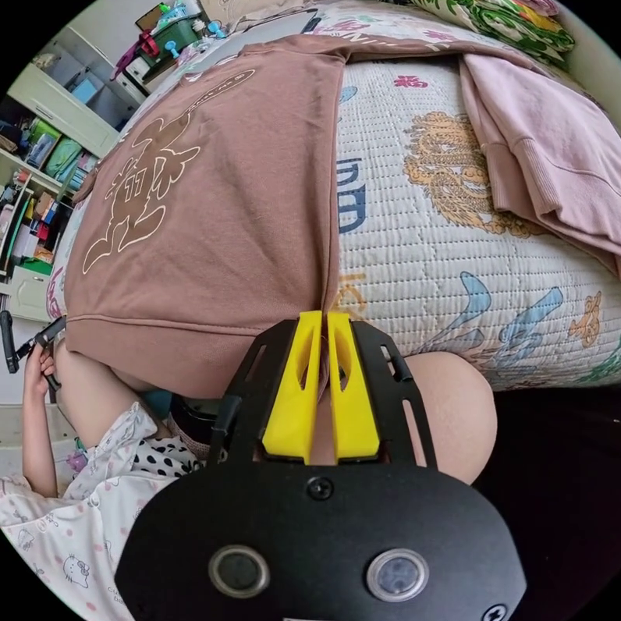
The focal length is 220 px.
[request] Range to the surface at x=370, y=126 (meters)? No need to be exact. Digits only.
[reply] 0.23
[request] Looking at this photo, what's the depth of the surface at x=299, y=135 (meters)? No need to be exact. Digits only.
[reply] 0.23
[request] I'd like the distance from the camera to the surface at x=470, y=356. [meters] No need to be exact. Digits only.
[reply] 0.21
[request] I'm checking: the surface at x=303, y=133 further than 0.094 m from the camera?
[reply] Yes.
[request] Does the surface at x=183, y=268 fall at a range of less than 0.16 m from the camera?
[reply] No.
[request] Nearer to camera: the surface at x=184, y=204, or the surface at x=409, y=157?
[reply] surface at x=409, y=157
[request] Please compute the straight-line distance between the surface at x=470, y=356 and the surface at x=183, y=268. [meters] No need to be exact. Digits only.
[reply] 0.35
